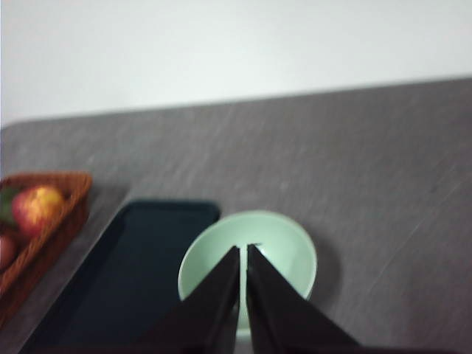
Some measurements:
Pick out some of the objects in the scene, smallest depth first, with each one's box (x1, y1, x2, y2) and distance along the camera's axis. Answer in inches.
1. light green bowl: [178, 211, 317, 339], 14.4 in
2. black tray: [23, 201, 220, 353], 16.0 in
3. brown wicker basket: [0, 171, 91, 329], 16.6 in
4. red yellow apple: [12, 185, 65, 239], 17.9 in
5. green fruit: [0, 187, 20, 226], 20.3 in

